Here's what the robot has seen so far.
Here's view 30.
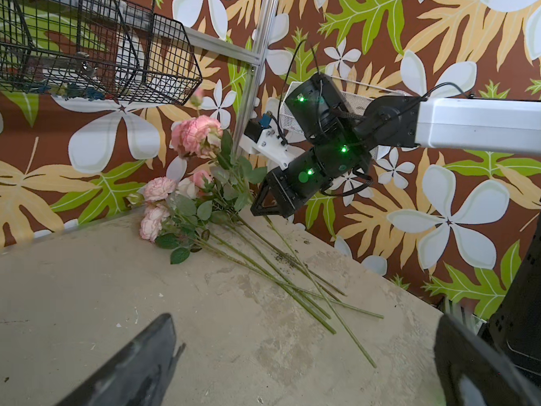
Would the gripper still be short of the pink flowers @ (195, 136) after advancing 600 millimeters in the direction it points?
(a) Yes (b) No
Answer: (b) No
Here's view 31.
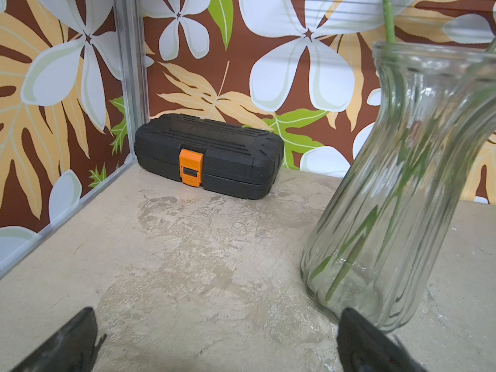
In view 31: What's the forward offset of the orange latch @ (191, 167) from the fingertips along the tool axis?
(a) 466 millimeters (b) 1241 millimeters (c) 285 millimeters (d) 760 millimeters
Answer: (c) 285 millimeters
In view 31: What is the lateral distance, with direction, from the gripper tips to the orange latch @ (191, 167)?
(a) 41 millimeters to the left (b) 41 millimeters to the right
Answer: (a) 41 millimeters to the left
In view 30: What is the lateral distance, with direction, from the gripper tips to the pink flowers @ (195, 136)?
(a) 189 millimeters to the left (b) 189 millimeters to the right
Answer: (a) 189 millimeters to the left
